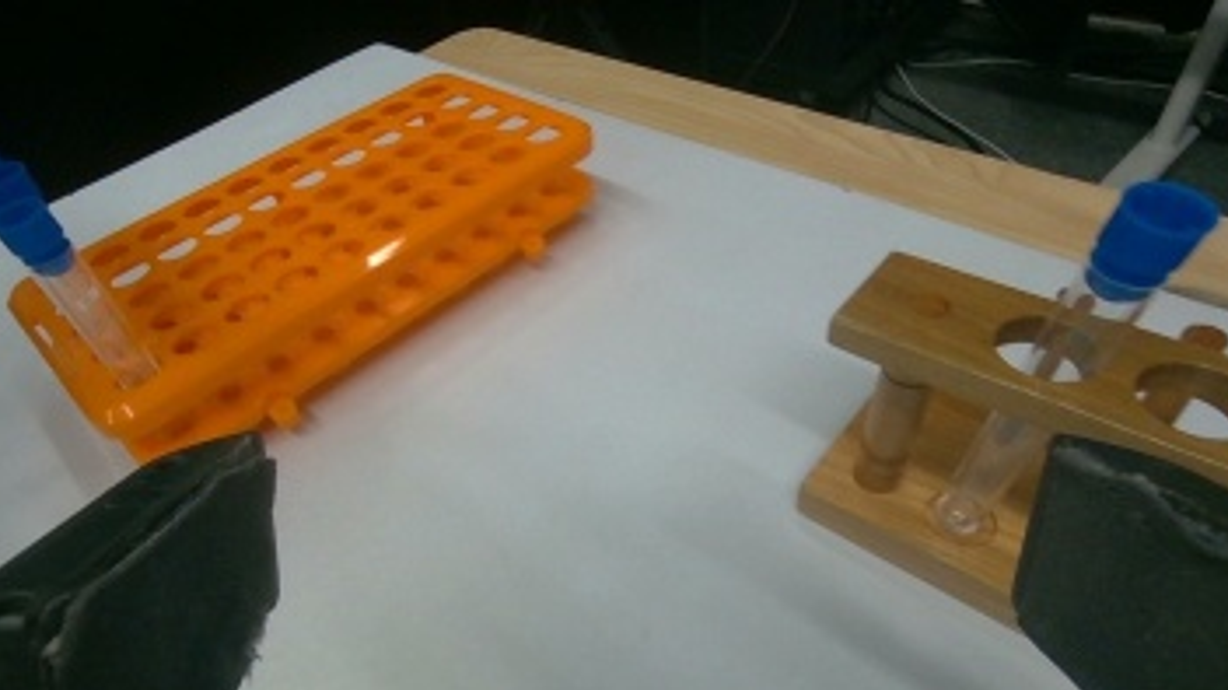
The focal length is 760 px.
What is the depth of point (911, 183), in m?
0.407
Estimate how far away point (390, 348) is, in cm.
33.8
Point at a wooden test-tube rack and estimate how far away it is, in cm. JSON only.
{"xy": [928, 320], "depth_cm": 18.6}
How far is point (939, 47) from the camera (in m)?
1.808
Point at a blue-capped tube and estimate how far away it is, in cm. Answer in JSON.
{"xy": [1163, 218], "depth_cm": 14.2}
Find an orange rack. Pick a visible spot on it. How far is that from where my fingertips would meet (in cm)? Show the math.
Where the fingertips would meet: at (625, 463), depth ≈ 11.2 cm
Orange rack: at (264, 278), depth ≈ 30.2 cm
Ahead = object depth - fingertip depth = 30.2 - 11.2 = 19.0 cm
Right of the fingertips ≈ -12.9 cm
Down from the fingertips ≈ -6.2 cm
Straight-line distance = √(ahead² + right² + down²) = √(19.0² + (-12.9)² + (-6.2)²) = 23.8 cm
